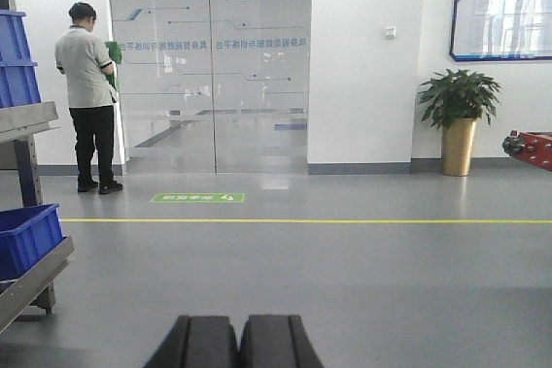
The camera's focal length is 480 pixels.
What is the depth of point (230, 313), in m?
2.02
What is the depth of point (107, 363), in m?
1.70
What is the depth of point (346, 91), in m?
4.26
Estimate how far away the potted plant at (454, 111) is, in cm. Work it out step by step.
Physical span ~ 74.1 cm
Endpoints: (442, 155), (466, 70)
Span in the image = sqrt((466 - 442)**2 + (155 - 70)**2) = 88 px
Depth = focal length * physical span / span in the image = 480 * 74.1 / 88 = 404.2 cm
